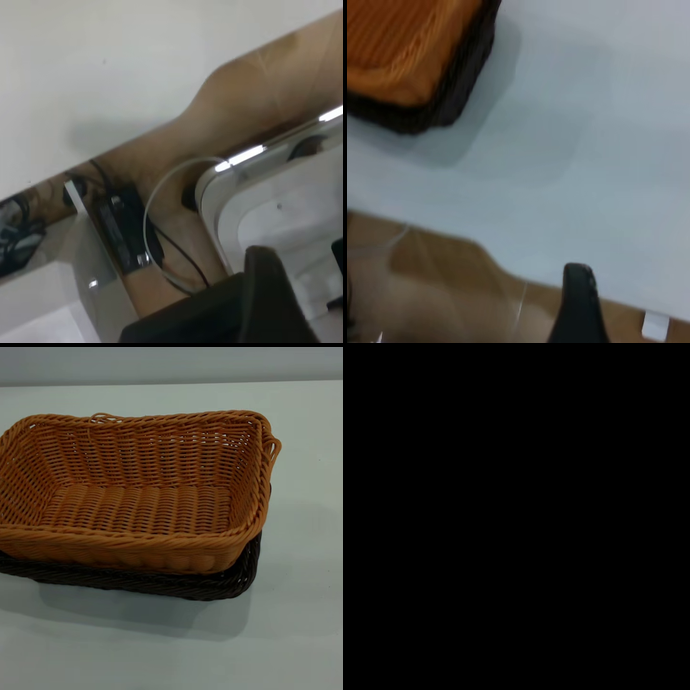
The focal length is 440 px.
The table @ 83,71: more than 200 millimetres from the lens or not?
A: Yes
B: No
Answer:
A
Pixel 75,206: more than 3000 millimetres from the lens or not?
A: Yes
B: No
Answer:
B
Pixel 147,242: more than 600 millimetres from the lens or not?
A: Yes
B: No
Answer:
A
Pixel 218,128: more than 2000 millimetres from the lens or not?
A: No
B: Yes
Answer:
A
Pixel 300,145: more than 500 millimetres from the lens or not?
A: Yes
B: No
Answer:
A
